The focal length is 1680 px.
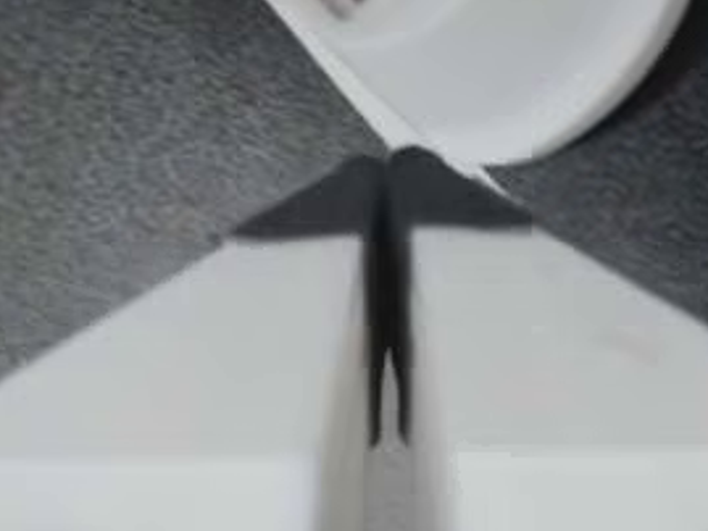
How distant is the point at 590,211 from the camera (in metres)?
0.227

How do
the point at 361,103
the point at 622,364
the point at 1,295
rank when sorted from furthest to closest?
the point at 1,295
the point at 361,103
the point at 622,364

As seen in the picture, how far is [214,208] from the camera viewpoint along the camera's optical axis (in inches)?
10.13

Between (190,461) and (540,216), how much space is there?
6.57 inches

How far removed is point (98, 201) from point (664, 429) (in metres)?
0.206

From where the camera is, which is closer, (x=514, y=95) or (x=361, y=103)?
(x=514, y=95)

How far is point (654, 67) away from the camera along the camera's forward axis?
0.727 feet

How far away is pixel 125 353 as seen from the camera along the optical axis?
8.3cm

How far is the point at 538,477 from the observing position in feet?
0.220

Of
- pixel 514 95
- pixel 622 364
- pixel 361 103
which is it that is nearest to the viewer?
pixel 622 364

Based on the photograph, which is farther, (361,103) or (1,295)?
(1,295)

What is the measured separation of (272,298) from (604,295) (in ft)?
0.059

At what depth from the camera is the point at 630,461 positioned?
0.068m

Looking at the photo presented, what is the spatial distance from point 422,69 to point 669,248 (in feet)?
0.133

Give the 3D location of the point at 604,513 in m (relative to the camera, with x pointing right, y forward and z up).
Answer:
(0.010, 0.065, -0.010)

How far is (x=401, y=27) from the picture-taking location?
21.4cm

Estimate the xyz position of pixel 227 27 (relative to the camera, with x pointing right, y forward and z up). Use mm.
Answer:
(-19, 254, 36)

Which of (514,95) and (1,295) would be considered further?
(1,295)

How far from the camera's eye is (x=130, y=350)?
8.3cm

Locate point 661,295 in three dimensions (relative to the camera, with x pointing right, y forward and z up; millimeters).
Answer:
(41, 223, -4)

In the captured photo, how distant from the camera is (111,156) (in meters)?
0.267

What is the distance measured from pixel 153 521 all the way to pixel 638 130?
167 mm
